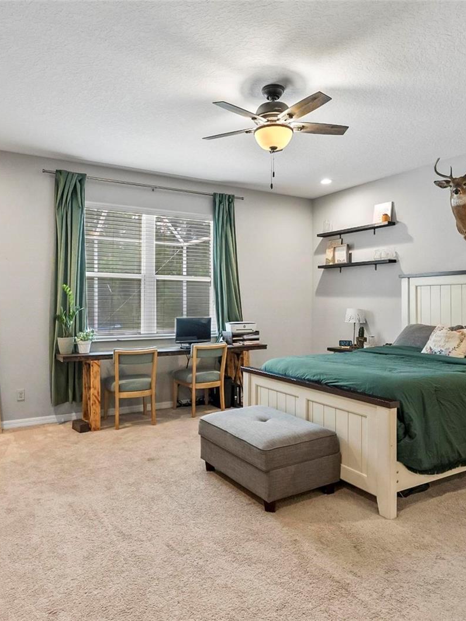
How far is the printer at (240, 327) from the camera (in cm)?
530.0
